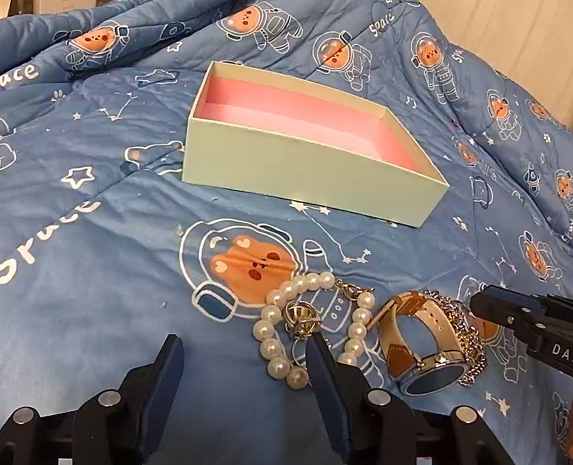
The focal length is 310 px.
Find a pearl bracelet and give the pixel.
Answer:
(272, 349)

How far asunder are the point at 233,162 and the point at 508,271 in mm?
314

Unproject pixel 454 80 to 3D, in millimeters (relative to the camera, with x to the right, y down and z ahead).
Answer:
(322, -288, 463)

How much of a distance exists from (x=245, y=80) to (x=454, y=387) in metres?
0.320

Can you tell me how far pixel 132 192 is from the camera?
17.1 cm

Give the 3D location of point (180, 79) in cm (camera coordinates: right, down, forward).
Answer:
(-12.3, -19.1, 32.7)

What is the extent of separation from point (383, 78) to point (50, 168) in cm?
48.8

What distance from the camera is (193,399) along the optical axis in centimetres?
10.3

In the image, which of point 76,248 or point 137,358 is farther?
point 76,248

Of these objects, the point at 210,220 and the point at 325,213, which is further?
the point at 325,213

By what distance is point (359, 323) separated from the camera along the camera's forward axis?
150 mm

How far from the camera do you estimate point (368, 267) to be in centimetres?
19.5

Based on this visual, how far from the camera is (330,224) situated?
0.703 feet

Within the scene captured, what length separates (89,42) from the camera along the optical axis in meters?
0.244

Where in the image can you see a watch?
(422, 349)

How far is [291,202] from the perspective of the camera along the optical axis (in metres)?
0.218

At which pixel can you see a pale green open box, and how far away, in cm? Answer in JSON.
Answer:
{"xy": [312, 169], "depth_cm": 20.2}

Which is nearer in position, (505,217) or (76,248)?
(76,248)

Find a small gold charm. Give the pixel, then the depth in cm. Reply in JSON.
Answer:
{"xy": [301, 319], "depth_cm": 14.8}

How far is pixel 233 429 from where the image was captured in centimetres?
9.9

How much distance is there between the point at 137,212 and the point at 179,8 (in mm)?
322
